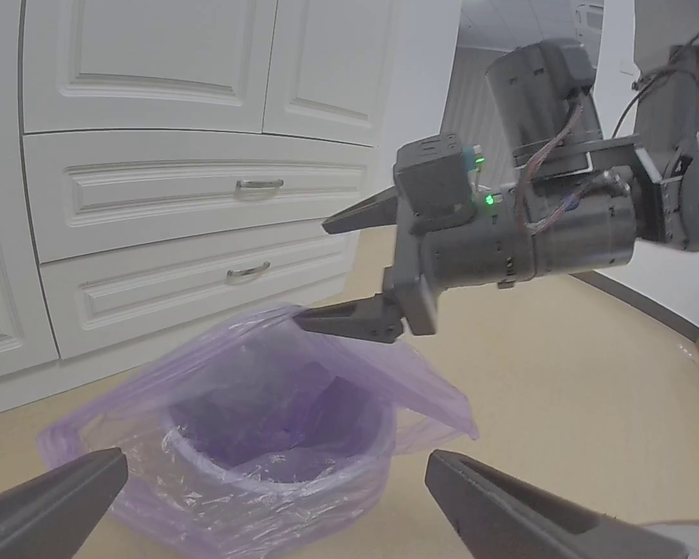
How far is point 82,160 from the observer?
0.340 m

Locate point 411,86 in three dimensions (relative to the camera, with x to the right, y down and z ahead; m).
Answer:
(0.415, -1.159, 1.884)

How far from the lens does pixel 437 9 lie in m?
1.819

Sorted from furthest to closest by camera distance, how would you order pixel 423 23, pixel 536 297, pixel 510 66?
pixel 423 23
pixel 536 297
pixel 510 66

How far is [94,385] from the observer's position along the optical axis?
1.561 ft

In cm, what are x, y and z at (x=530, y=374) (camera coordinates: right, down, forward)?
(51.5, 25.5, 87.9)

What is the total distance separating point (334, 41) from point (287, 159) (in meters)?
0.279

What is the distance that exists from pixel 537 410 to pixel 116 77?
1.044 m

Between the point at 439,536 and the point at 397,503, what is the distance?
8.2 cm

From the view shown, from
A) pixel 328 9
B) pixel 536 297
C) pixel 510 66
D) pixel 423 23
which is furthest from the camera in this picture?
pixel 423 23

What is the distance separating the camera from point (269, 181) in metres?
0.618

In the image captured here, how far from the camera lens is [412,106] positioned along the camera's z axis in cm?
197.0

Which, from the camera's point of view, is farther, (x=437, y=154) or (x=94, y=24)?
(x=94, y=24)

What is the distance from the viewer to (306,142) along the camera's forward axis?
2.174ft

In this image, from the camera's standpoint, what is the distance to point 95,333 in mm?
451

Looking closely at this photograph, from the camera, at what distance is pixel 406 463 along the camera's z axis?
0.532 meters

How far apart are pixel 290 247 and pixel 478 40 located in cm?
671.4

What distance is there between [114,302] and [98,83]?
1.135ft

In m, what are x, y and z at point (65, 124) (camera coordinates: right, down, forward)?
(-0.353, -0.210, 0.305)

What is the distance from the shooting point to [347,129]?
2.475ft

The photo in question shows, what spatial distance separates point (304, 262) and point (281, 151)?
0.297 m

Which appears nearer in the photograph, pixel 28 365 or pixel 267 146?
pixel 28 365

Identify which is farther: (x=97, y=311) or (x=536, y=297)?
(x=536, y=297)
